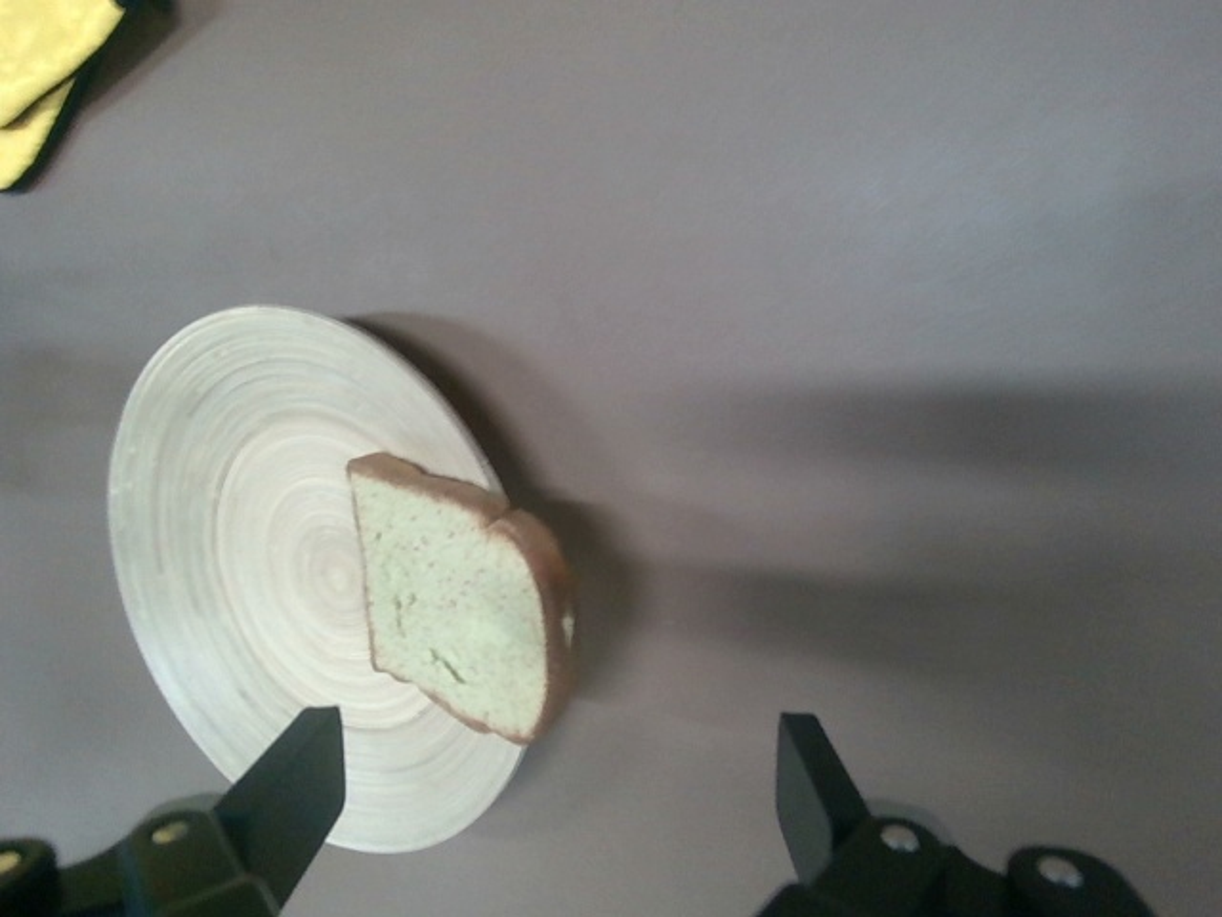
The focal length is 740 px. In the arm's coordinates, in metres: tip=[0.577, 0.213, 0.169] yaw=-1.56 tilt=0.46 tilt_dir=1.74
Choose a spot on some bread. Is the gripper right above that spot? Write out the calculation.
Bread: at (468, 583)
Going straight down, the gripper lands at: (763, 532)
Error right in the picture ≈ -0.116 m
Error up in the picture ≈ -0.022 m
Picture right, in the arm's axes = (cos(yaw), sin(yaw)) = (cos(-1.56), sin(-1.56)) = (0.011, -1.000)
Picture up, in the arm's axes = (-sin(yaw), cos(yaw)) = (1.000, 0.011)
Move = error right × picture right + error up × picture up = -0.116 × (0.011, -1.000) + (-0.022) × (1.000, 0.011) = (-0.023, 0.116) m
Target = tip + move = (0.577, 0.213) + (-0.023, 0.116) = (0.554, 0.329) m
Distance to move = √((-0.023)² + 0.116²) = 0.118 m
Lined up (within 0.02 m)? 0.118 ≥ 0.02, so no
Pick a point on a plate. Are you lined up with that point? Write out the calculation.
Plate: at (249, 415)
Going straight down, the gripper lands at: (763, 532)
Error right in the picture ≈ -0.283 m
Error up in the picture ≈ 0.042 m
Picture right, in the arm's axes = (cos(yaw), sin(yaw)) = (cos(-1.56), sin(-1.56)) = (0.011, -1.000)
Picture up, in the arm's axes = (-sin(yaw), cos(yaw)) = (1.000, 0.011)
Move = error right × picture right + error up × picture up = -0.283 × (0.011, -1.000) + 0.042 × (1.000, 0.011) = (0.039, 0.283) m
Target = tip + move = (0.577, 0.213) + (0.039, 0.283) = (0.616, 0.496) m
Distance to move = √(0.039² + 0.283²) = 0.286 m
Lined up (within 0.02 m)? 0.286 ≥ 0.02, so no
